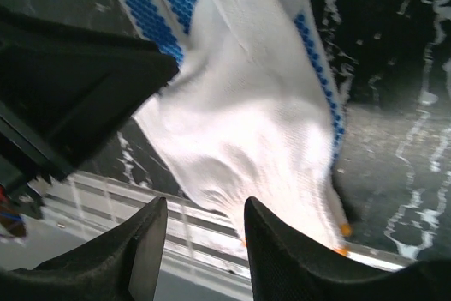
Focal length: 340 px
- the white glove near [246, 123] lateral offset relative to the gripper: 2.3 cm to the right.
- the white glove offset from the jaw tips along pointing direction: 6.6 cm.
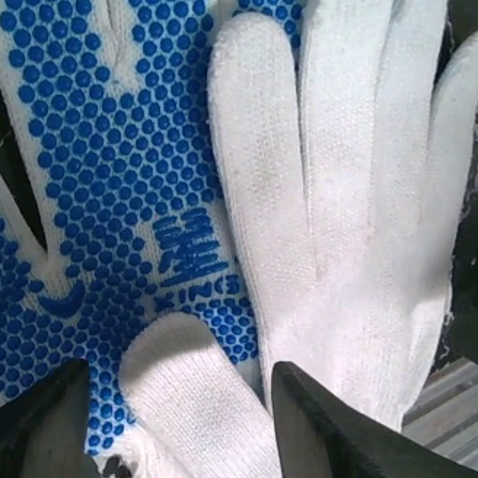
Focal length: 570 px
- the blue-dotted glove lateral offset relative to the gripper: 1.8 cm to the left.
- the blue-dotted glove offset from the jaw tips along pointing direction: 4.0 cm.
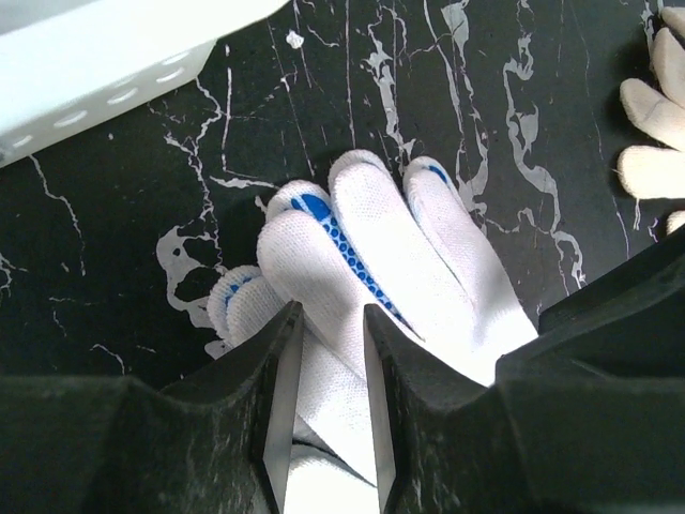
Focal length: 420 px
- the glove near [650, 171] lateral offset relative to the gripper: 18.4 cm to the right.
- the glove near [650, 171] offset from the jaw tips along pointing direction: 11.5 cm.
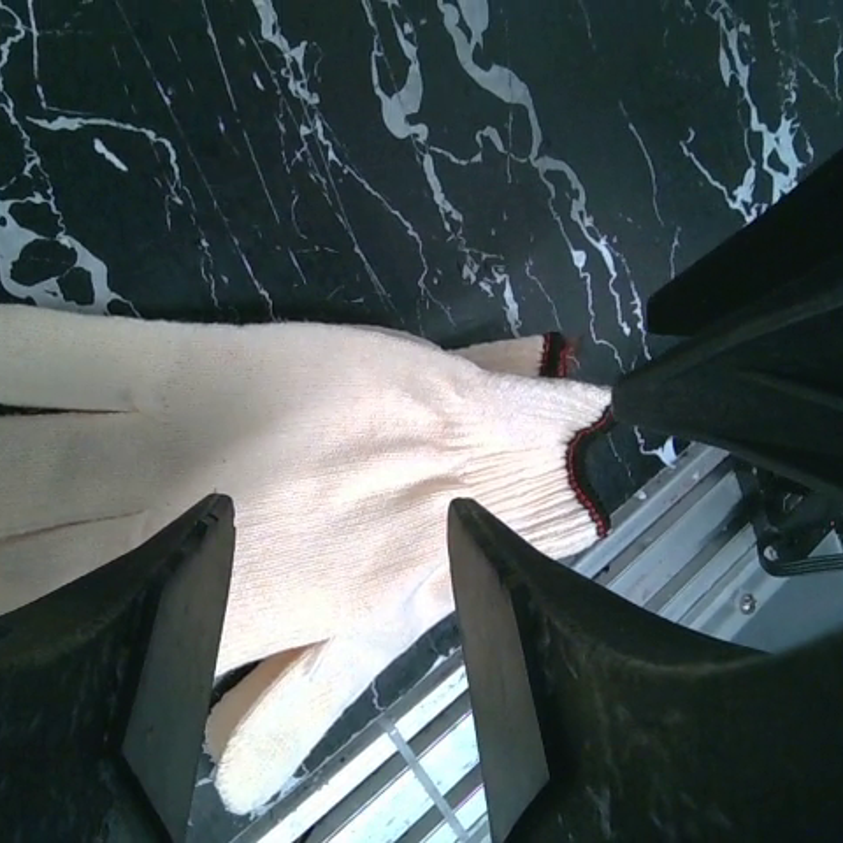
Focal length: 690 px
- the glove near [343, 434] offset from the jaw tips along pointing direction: 4.9 cm.
